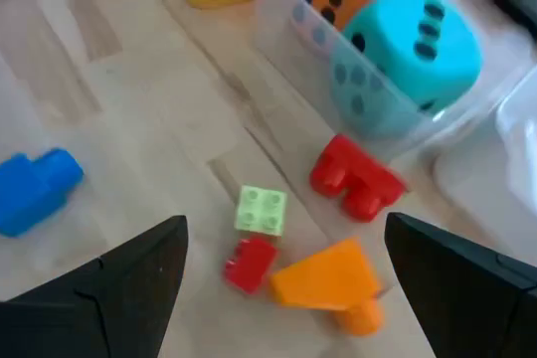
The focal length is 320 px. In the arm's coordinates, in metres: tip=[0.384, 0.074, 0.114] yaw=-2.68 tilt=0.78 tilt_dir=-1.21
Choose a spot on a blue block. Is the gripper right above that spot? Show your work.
Blue block: at (17, 193)
Where the gripper would land: (267, 270)
Offset right in the image ≈ -0.150 m
Offset up in the image ≈ 0.040 m
Image right, in the arm's axes = (cos(yaw), sin(yaw)) = (cos(-2.68), sin(-2.68)) = (-0.895, -0.445)
Image up, in the arm's axes = (-sin(yaw), cos(yaw)) = (0.445, -0.895)
Move = offset right × image right + offset up × image up = -0.150 × (-0.895, -0.445) + 0.040 × (0.445, -0.895) = (0.152, 0.031) m
Goal = tip + move = (0.384, 0.074) + (0.152, 0.031) = (0.536, 0.105) m
Length of the move = √(0.152² + 0.031²) = 0.155 m
Lined up (within 0.02 m)? 0.155 ≥ 0.02, so no
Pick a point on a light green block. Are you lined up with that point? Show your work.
Light green block: at (262, 202)
Where the gripper would land: (267, 270)
Offset right in the image ≈ -0.002 m
Offset up in the image ≈ 0.047 m
Image right, in the arm's axes = (cos(yaw), sin(yaw)) = (cos(-2.68), sin(-2.68)) = (-0.895, -0.445)
Image up, in the arm's axes = (-sin(yaw), cos(yaw)) = (0.445, -0.895)
Move = offset right × image right + offset up × image up = -0.002 × (-0.895, -0.445) + 0.047 × (0.445, -0.895) = (0.023, -0.041) m
Goal = tip + move = (0.384, 0.074) + (0.023, -0.041) = (0.407, 0.033) m
Length of the move = √(0.023² + (-0.041)²) = 0.047 m
Lined up (within 0.02 m)? 0.047 ≥ 0.02, so no
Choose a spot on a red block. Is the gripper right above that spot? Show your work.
Red block: at (346, 169)
Where the gripper would land: (267, 270)
Offset right in the image ≈ 0.059 m
Offset up in the image ≈ 0.073 m
Image right, in the arm's axes = (cos(yaw), sin(yaw)) = (cos(-2.68), sin(-2.68)) = (-0.895, -0.445)
Image up, in the arm's axes = (-sin(yaw), cos(yaw)) = (0.445, -0.895)
Move = offset right × image right + offset up × image up = 0.059 × (-0.895, -0.445) + 0.073 × (0.445, -0.895) = (-0.020, -0.092) m
Goal = tip + move = (0.384, 0.074) + (-0.020, -0.092) = (0.364, -0.018) m
Length of the move = √((-0.020)² + (-0.092)²) = 0.094 m
Lined up (within 0.02 m)? 0.094 ≥ 0.02, so no
